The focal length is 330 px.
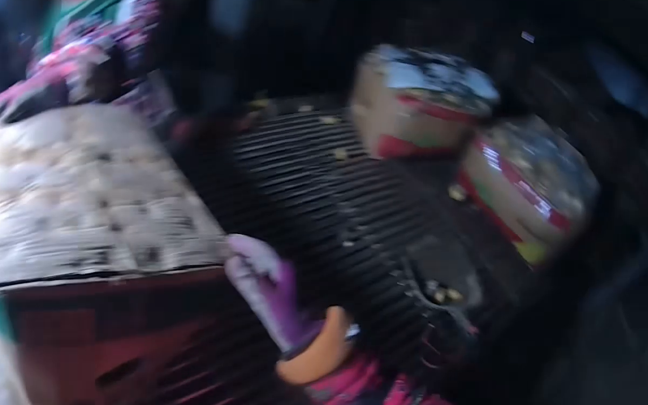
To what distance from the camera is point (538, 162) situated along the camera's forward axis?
0.824 metres

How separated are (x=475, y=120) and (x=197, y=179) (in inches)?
32.63

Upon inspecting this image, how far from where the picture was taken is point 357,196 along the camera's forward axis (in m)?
0.952

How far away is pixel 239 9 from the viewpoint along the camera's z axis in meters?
0.878

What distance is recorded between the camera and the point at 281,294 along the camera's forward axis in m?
0.321

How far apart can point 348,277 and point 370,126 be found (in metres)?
0.498

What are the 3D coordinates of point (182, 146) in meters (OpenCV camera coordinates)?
(-0.415, -0.174, 0.915)

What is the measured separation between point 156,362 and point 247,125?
83.9cm

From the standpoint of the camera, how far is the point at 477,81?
986mm

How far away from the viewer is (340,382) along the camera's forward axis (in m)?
0.314

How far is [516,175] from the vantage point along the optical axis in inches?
33.46

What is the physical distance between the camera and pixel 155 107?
83.1 cm

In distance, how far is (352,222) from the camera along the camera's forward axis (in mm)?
875

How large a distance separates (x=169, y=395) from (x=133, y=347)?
0.283m

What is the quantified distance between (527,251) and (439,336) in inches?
18.84

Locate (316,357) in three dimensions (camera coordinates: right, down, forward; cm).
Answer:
(-0.6, 15.5, 30.8)

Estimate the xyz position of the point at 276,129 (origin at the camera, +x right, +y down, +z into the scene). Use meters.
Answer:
(-0.151, -0.238, 1.051)
